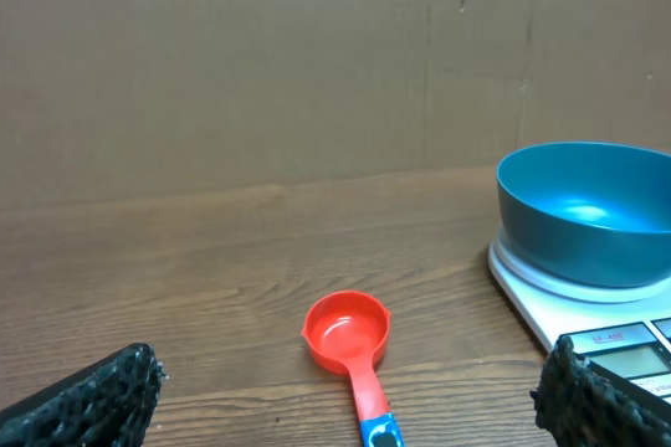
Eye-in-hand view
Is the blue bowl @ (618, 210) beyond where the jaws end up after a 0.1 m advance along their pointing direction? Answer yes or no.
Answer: yes
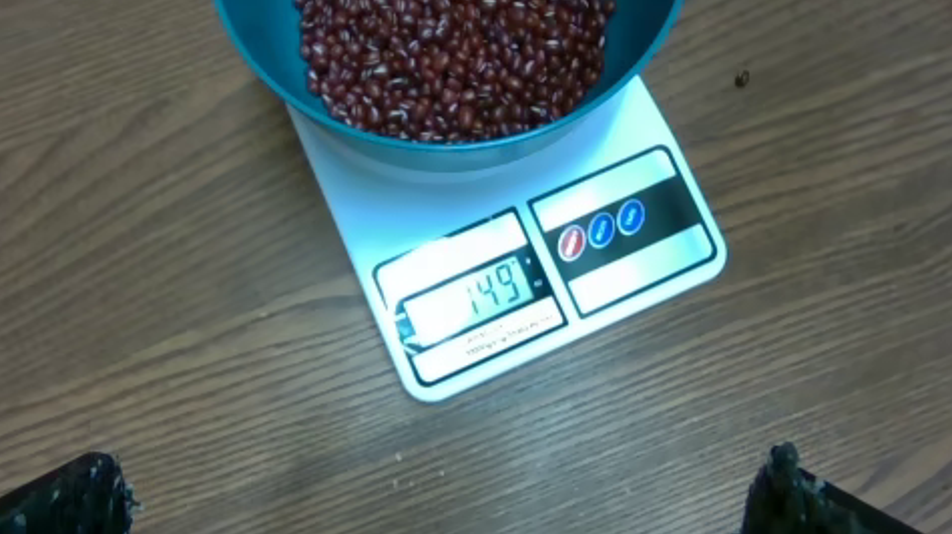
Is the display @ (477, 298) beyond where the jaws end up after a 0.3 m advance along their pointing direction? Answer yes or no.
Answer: no
